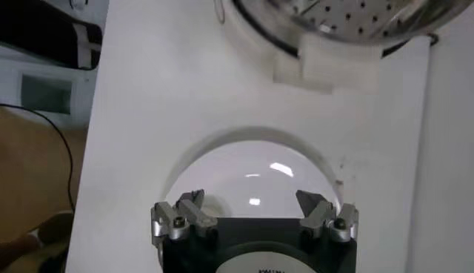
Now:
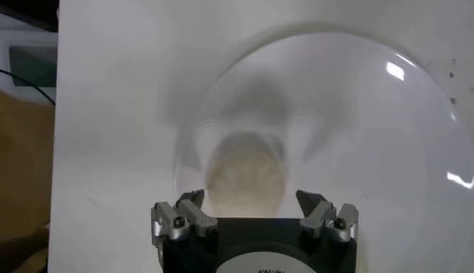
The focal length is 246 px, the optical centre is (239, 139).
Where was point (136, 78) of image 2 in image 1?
[137, 154]
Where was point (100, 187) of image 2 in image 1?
[105, 224]
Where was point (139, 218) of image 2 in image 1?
[129, 247]
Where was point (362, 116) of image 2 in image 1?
[282, 190]
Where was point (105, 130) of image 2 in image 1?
[112, 187]
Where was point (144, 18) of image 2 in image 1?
[145, 116]
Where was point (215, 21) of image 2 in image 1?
[192, 121]
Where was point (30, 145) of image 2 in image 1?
[26, 158]
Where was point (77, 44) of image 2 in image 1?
[100, 129]
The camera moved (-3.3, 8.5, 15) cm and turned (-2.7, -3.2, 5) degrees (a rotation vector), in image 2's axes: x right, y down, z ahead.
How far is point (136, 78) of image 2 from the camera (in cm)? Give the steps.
Same point in image 1: (137, 154)
Lens distortion: small
Corrected for the turn = (137, 154) rotated by (2.7, 3.2, -5) degrees = (154, 150)
Shift in y = 150 - 78 = 72 px
Pixels from centre = 150 - 139 = 11 px
Depth = (focal length * move down - pixels from centre * move ahead) / shift = (246 * 8.5 - 11 * 15) / 72 = (2091 - 165) / 72 = 1926 / 72 = 26.8 cm
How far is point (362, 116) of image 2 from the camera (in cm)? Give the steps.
Same point in image 1: (282, 190)
Lens distortion: small
Corrected for the turn = (282, 190) rotated by (2.7, 3.2, -5) degrees = (300, 174)
Shift in x = 300 - 362 = -62 px
Pixels from centre = 300 - 239 = 61 px
Depth = (focal length * move right - pixels from centre * move ahead) / shift = (246 * (-3.3) - 61 * 15) / (-62) = (-811.8 - 915) / (-62) = -1726.8 / (-62) = 27.9 cm
